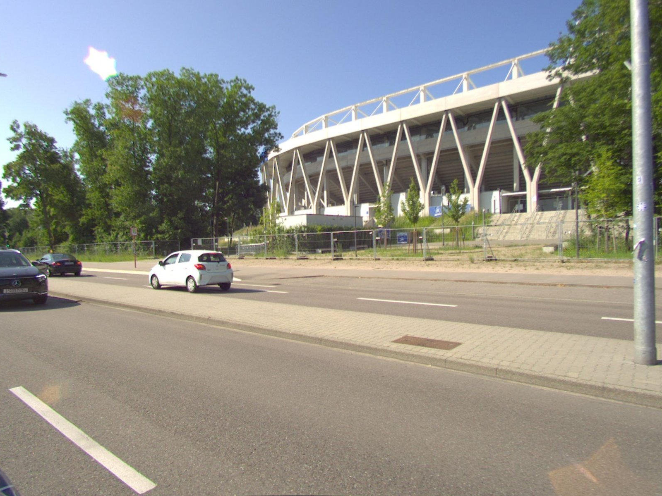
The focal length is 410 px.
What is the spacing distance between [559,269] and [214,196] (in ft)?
178

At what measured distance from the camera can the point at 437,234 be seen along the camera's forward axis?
191 feet

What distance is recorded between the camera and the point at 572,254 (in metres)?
24.2

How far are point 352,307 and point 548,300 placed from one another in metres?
5.76

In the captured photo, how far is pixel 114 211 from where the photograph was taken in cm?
5061

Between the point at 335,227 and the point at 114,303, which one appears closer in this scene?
the point at 114,303

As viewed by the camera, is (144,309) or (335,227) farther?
(335,227)

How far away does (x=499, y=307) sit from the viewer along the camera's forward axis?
10669 millimetres

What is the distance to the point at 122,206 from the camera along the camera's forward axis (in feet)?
158

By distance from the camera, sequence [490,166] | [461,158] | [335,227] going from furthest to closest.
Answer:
[490,166] > [461,158] > [335,227]

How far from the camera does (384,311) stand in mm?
9913

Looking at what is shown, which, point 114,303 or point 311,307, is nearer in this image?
point 311,307

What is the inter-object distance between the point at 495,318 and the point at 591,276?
9249 mm

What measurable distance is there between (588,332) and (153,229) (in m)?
48.1

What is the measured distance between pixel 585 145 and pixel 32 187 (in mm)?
66659

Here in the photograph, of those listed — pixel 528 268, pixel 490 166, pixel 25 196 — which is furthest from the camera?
pixel 490 166

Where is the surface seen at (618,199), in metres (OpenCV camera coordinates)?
(17.13, -2.82, 26.11)

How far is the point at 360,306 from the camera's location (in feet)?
36.0

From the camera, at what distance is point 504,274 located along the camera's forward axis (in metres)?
17.4

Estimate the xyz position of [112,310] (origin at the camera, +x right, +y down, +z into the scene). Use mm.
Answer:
(-5696, 1579, 10360)

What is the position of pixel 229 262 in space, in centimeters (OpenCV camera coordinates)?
(-349, 49, 1392)

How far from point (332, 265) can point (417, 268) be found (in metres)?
6.12

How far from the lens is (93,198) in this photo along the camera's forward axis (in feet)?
178
